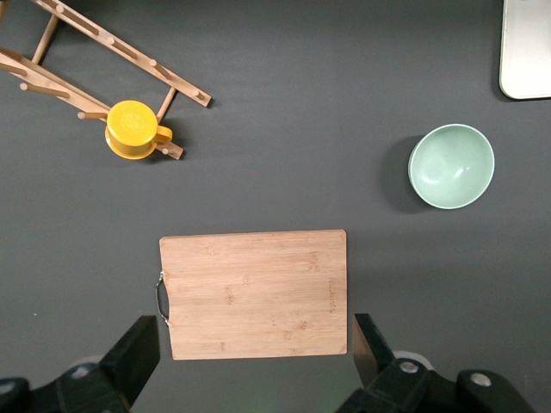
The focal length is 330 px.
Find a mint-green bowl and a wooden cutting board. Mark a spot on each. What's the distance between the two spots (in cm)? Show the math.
Mint-green bowl: at (450, 168), depth ≈ 57.2 cm
Wooden cutting board: at (263, 294), depth ≈ 60.7 cm
Offset across the image ≈ 39.6 cm
Depth offset = 60.7 − 57.2 = 3.5 cm
Distance = √(offset across the image² + depth offset²) = √(39.6² + 3.5²) = 39.8 cm
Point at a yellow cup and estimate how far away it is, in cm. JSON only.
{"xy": [134, 132], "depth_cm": 47.1}
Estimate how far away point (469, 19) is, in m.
0.54
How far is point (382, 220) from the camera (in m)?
0.60
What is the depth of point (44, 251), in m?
0.61
